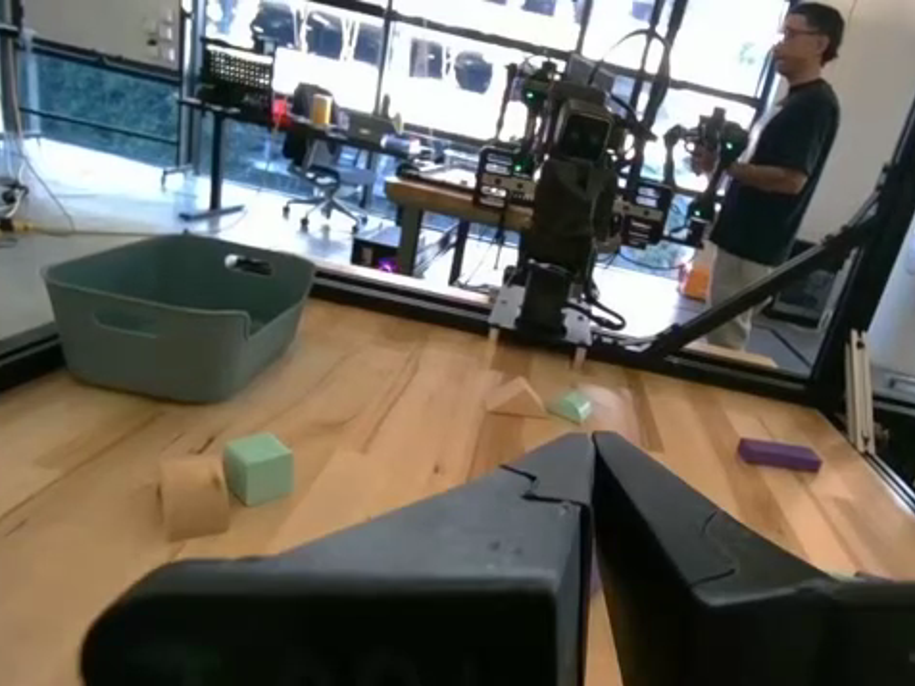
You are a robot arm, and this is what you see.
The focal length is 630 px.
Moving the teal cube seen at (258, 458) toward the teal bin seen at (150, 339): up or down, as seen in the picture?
up
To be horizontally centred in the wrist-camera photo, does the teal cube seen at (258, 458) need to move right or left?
right
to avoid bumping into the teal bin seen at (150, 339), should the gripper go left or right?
right
